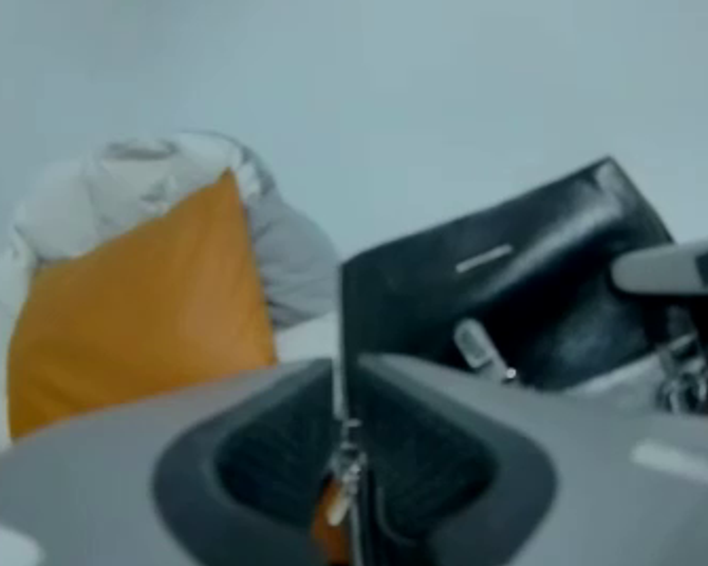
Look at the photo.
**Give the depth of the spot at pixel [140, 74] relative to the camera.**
roughly 864 millimetres

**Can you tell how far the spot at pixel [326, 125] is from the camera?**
roughly 688 millimetres

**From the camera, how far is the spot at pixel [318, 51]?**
roughly 679 millimetres

